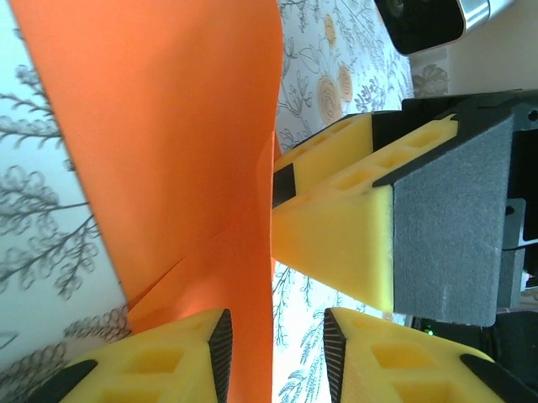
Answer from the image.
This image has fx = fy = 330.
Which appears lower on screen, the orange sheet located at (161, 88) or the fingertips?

the fingertips

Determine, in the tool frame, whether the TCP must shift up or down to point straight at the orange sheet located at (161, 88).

up

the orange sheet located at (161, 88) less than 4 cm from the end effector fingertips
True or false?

false

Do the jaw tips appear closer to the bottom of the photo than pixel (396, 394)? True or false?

false

